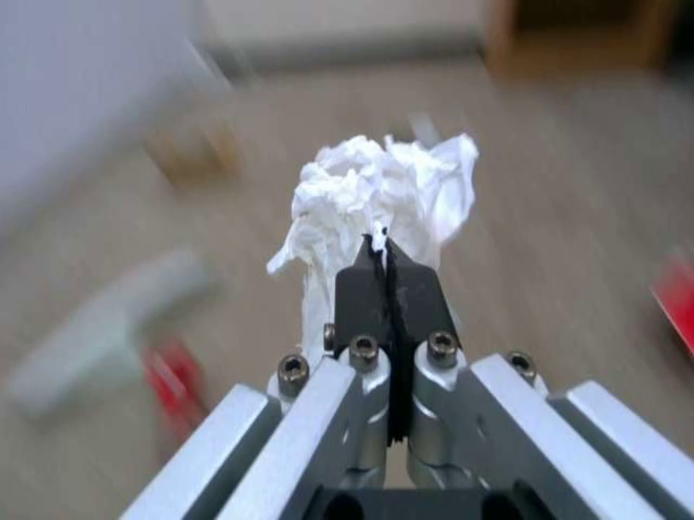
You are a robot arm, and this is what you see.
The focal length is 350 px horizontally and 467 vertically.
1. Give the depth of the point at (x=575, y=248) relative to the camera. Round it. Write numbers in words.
Fifty-eight centimetres
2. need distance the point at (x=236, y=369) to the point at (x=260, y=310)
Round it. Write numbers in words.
Nine centimetres
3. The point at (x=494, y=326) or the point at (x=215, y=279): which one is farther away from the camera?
The point at (x=215, y=279)
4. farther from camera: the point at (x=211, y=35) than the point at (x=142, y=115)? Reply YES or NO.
YES
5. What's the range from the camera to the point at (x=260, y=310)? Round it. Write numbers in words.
Fifty-seven centimetres
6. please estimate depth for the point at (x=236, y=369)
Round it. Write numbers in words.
Fifty centimetres
